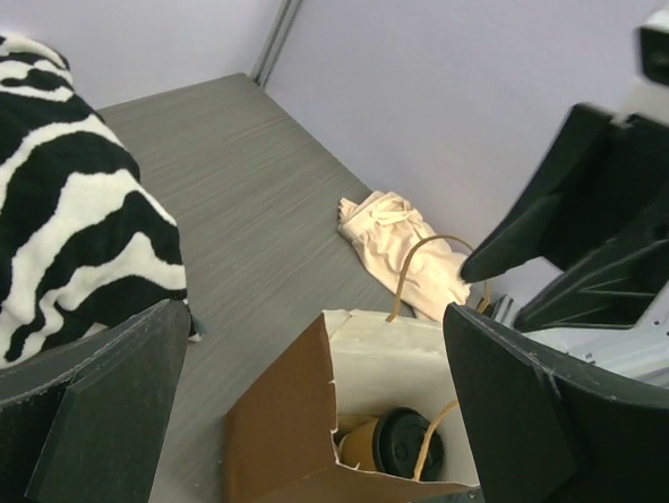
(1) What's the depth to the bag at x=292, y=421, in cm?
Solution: about 35.3 cm
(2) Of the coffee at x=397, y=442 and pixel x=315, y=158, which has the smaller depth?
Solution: the coffee at x=397, y=442
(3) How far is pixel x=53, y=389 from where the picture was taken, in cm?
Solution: about 7.4 cm
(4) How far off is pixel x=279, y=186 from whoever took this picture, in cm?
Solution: about 81.6 cm
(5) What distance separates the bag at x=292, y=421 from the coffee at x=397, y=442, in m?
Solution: about 0.156 m
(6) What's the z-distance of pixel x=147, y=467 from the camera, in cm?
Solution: about 11.3 cm
